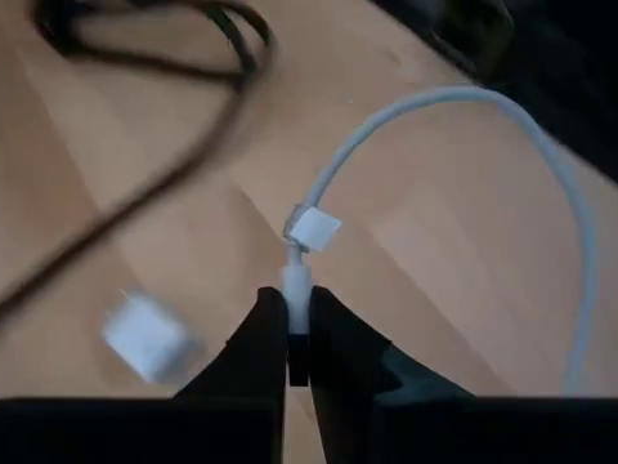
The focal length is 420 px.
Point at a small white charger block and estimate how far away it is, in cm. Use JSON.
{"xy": [148, 337], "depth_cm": 22.0}
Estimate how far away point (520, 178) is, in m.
0.252
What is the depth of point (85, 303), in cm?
27.1
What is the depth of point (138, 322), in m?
0.225
